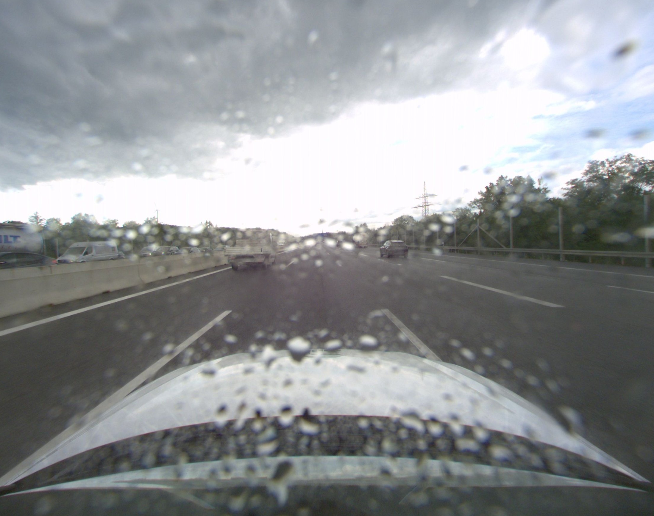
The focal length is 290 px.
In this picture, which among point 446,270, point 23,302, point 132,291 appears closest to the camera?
point 23,302

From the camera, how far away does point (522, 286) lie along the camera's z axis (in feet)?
31.8

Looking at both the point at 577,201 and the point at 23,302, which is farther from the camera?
the point at 577,201

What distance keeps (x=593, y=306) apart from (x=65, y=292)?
1318 centimetres

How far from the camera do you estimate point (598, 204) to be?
40.7 m

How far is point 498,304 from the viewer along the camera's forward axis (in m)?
7.08

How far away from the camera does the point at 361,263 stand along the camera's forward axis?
20.8m

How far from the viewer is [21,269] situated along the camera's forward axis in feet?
34.6

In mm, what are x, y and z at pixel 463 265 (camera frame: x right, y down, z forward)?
(8238, 433, 18019)

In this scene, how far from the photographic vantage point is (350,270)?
52.6 ft

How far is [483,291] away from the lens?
28.9 ft

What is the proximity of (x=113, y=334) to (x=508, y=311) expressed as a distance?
7.63 metres

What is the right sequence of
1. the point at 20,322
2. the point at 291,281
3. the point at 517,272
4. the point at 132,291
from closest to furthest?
the point at 20,322, the point at 132,291, the point at 291,281, the point at 517,272

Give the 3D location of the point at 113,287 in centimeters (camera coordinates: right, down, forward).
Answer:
(-719, 97, 942)

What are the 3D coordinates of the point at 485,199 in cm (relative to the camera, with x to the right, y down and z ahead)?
(3653, -1343, 6790)

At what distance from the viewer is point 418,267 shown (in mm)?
17007

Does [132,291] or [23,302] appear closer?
[23,302]

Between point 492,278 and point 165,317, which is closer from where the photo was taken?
point 165,317

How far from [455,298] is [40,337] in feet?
29.0

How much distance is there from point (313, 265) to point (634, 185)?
164 ft

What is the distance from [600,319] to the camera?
5.72 meters

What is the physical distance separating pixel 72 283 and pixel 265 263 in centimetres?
932

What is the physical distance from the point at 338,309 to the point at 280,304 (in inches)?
58.0
